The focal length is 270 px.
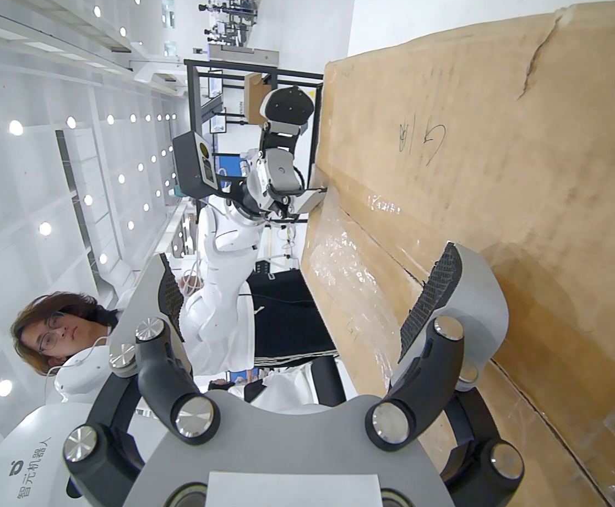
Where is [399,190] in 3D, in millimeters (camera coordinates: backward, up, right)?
(-143, 35, 50)

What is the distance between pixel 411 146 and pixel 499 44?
55 mm

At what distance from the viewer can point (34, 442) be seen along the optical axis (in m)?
0.335

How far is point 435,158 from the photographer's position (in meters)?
0.115

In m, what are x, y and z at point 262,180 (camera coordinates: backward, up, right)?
(-0.319, 0.089, -0.058)

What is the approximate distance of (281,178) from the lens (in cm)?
30.8

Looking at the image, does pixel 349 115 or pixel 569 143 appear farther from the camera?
pixel 349 115

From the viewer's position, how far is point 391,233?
15.5cm

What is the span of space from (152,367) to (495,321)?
9.1 centimetres

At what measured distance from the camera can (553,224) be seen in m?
0.072

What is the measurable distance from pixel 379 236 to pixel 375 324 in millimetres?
59

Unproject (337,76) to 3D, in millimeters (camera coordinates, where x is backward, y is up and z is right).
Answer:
(-213, 151, 24)

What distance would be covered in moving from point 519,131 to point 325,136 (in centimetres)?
20.0

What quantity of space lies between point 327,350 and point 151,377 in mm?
867

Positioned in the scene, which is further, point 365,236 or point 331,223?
point 331,223

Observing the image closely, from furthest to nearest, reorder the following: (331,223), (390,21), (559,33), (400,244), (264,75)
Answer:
(264,75)
(390,21)
(331,223)
(400,244)
(559,33)

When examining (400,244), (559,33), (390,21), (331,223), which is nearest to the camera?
(559,33)

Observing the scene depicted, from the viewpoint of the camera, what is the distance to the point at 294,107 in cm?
28.4

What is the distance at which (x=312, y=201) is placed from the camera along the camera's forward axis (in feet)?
0.908

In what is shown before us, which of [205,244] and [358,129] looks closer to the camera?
[358,129]

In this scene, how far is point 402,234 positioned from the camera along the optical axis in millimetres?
145

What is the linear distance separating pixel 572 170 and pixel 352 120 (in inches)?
5.60

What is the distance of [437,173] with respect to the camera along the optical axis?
0.114 metres
